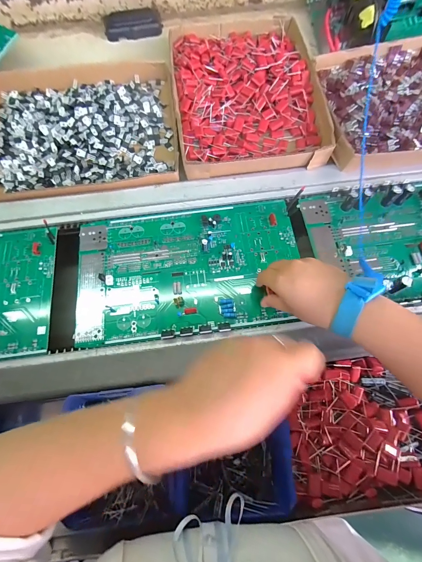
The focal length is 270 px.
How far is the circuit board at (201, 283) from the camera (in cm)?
37.5
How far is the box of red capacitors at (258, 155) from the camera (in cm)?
45.6
